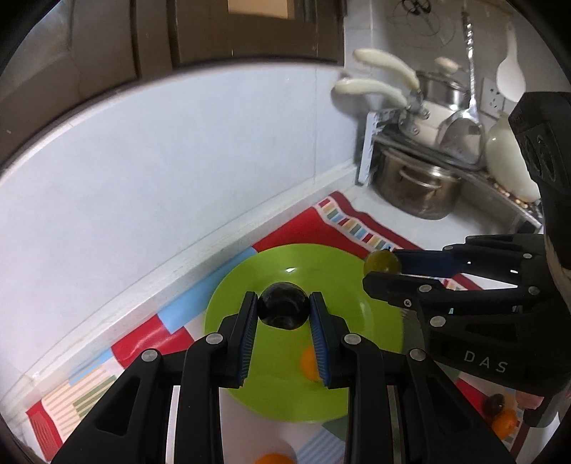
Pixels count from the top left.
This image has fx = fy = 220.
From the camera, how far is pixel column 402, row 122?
320 mm

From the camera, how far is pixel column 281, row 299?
109 mm

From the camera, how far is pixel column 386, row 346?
193 mm

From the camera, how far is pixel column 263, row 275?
271 mm

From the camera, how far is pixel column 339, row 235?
333 mm

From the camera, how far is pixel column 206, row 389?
51 mm

